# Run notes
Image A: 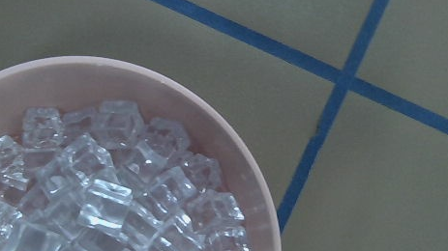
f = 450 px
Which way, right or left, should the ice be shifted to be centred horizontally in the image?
Right.
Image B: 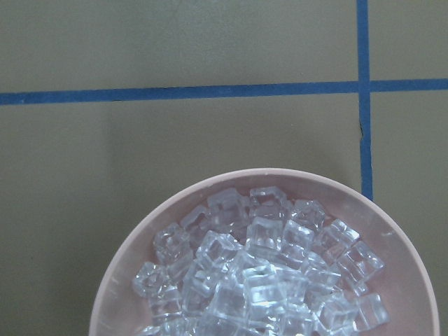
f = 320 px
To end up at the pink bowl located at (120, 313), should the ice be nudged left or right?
Left.
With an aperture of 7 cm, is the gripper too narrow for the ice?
No.
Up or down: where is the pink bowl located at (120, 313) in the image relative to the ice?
Down.
